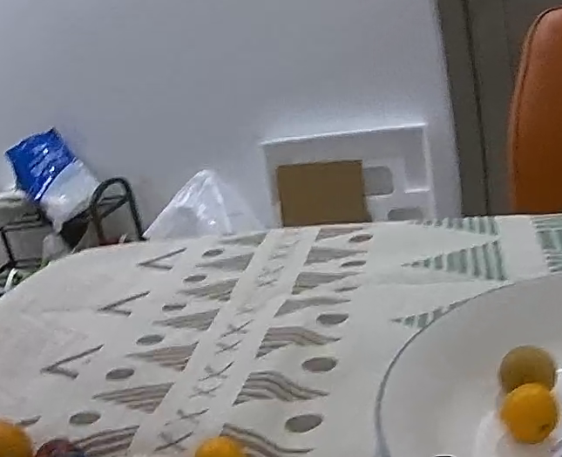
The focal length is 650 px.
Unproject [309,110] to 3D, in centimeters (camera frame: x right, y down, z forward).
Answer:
(8.0, -32.8, 178.2)

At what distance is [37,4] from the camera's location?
190.4cm

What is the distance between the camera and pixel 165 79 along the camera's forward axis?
1876mm

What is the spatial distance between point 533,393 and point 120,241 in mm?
1898

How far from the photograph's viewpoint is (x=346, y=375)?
0.337m

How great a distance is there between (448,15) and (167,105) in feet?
2.793

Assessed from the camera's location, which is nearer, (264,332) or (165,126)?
(264,332)

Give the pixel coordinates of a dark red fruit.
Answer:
(55,453)

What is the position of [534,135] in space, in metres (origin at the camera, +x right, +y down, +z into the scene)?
(0.261, -0.100, 0.633)

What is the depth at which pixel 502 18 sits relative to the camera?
1.531 meters

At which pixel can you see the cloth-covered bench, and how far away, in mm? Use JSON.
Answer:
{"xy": [201, 289], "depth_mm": 487}

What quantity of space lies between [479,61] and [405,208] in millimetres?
450

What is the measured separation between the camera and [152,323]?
44.8cm

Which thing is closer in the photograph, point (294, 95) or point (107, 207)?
point (294, 95)

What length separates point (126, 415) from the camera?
0.335 m

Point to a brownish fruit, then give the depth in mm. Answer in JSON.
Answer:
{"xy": [526, 367], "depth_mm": 278}

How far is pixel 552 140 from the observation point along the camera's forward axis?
633 millimetres

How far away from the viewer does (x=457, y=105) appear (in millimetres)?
1645

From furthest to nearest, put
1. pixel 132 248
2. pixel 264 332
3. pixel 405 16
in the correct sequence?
1. pixel 405 16
2. pixel 132 248
3. pixel 264 332

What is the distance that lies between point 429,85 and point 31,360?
56.49 inches
